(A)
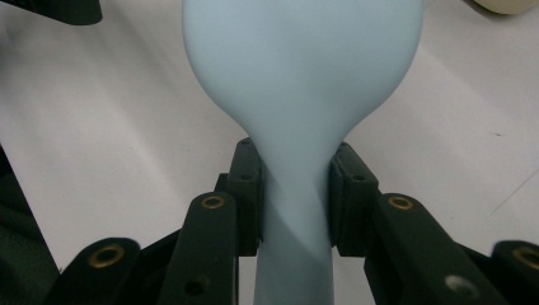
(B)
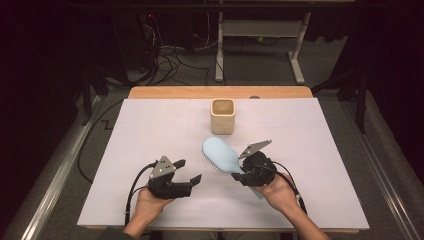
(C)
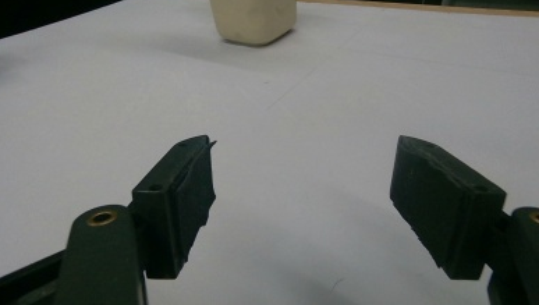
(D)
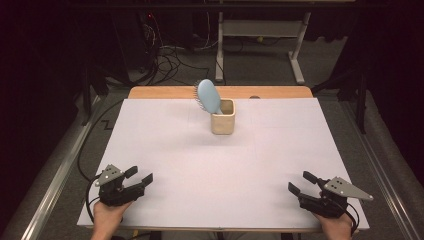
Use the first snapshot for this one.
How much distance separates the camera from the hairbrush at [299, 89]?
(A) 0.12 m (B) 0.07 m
B
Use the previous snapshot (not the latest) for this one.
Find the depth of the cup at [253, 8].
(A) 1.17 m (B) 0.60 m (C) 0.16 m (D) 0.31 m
D
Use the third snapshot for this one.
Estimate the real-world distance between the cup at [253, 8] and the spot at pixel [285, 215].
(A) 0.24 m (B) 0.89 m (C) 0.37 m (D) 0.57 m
A
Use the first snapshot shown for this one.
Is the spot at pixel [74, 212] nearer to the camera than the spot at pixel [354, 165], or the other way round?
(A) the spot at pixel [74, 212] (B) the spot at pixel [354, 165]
B
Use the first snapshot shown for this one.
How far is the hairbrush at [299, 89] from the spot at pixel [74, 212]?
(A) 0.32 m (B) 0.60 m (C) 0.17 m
C
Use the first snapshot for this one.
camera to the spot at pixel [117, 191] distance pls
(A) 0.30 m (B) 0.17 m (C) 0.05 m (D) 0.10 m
B
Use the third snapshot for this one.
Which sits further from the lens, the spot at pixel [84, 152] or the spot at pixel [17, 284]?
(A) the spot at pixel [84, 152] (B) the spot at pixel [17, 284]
A
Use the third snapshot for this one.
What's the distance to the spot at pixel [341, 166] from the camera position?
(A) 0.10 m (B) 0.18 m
B
